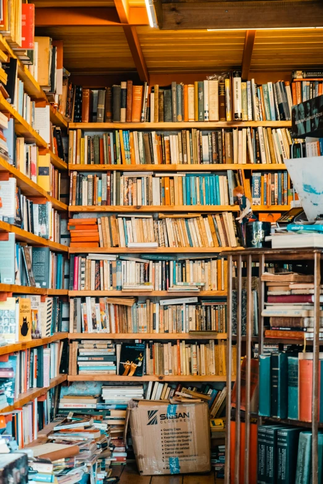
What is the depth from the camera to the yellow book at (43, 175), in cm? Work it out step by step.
Edges: (46, 153), (46, 191)
Real span parallel to the image plane ≈ 27.5 cm
Span in pixels = 191 - 153 = 38 px
Focal length ≈ 600 px
Depth = focal length × real span / span in pixels = 600 × 27.5 / 38 = 434.2 cm
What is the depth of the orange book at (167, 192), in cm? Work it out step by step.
Edges: (166, 176), (167, 205)
Real span parallel to the image plane ≈ 24.3 cm
Span in pixels = √((167 - 166)² + (205 - 176)²) = 29 px
Depth = focal length × real span / span in pixels = 600 × 24.3 / 29 = 502.8 cm
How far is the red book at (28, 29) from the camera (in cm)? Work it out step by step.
Edges: (28, 3), (27, 49)
Real span parallel to the image plane ≈ 28.1 cm
Span in pixels = √((28 - 27)² + (49 - 3)²) = 46 px
Depth = focal length × real span / span in pixels = 600 × 28.1 / 46 = 366.5 cm
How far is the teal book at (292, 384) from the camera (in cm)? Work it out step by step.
Edges: (293, 356), (293, 419)
Real span parallel to the image plane ≈ 30.2 cm
Span in pixels = 419 - 356 = 63 px
Depth = focal length × real span / span in pixels = 600 × 30.2 / 63 = 287.6 cm
